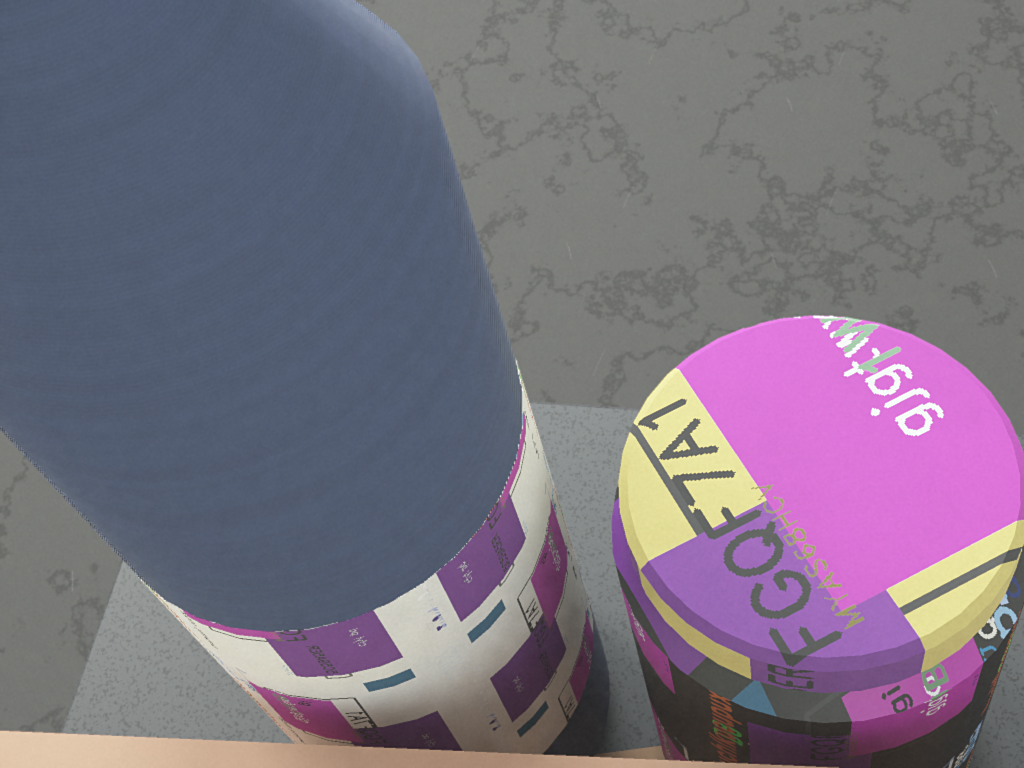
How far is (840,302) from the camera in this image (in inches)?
48.41

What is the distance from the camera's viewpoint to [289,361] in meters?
0.19

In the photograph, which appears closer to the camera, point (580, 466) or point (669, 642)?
point (669, 642)

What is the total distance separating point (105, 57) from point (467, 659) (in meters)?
0.16

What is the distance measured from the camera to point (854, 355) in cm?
28.5

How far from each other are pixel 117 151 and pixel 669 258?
3.718 feet

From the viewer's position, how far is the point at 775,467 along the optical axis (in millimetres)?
275

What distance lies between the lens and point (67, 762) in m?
0.29

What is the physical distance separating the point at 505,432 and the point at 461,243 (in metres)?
0.05

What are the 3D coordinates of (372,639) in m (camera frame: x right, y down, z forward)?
(-0.027, 0.049, 0.265)

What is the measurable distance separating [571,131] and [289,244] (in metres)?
1.23

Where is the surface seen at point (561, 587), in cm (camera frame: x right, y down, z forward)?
(1.1, 4.7, 32.0)

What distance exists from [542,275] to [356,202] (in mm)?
1112

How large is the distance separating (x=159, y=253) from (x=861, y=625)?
0.479 feet

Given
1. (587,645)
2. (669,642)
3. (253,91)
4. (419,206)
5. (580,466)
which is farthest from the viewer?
(580,466)

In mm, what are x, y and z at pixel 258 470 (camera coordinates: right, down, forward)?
(-38, 13, 209)

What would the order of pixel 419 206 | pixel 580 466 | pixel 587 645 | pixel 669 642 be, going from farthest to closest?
pixel 580 466, pixel 587 645, pixel 669 642, pixel 419 206

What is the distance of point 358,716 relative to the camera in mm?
296

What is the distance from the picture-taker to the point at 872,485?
0.27m

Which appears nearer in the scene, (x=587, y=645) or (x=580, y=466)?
(x=587, y=645)

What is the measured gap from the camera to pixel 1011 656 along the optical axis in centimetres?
39.0

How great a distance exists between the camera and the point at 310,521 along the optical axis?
0.23 meters

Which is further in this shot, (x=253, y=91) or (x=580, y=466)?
(x=580, y=466)
